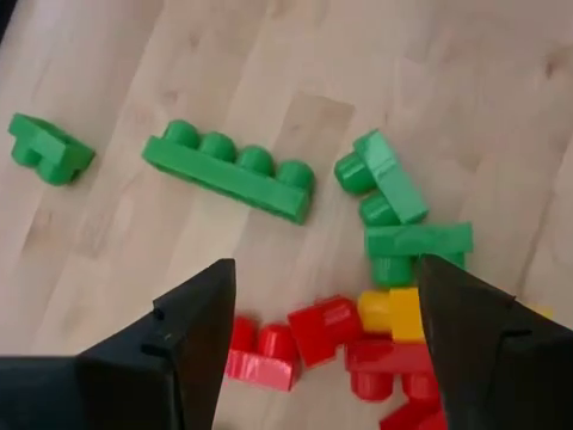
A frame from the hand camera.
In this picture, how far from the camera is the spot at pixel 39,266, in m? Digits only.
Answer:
0.327
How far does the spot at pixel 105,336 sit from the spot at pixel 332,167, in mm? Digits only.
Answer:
227
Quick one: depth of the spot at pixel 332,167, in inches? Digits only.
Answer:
11.5
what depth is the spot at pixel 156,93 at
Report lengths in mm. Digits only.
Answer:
328
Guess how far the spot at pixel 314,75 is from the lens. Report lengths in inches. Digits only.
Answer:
11.9
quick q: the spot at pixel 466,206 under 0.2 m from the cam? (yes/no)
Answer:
No.
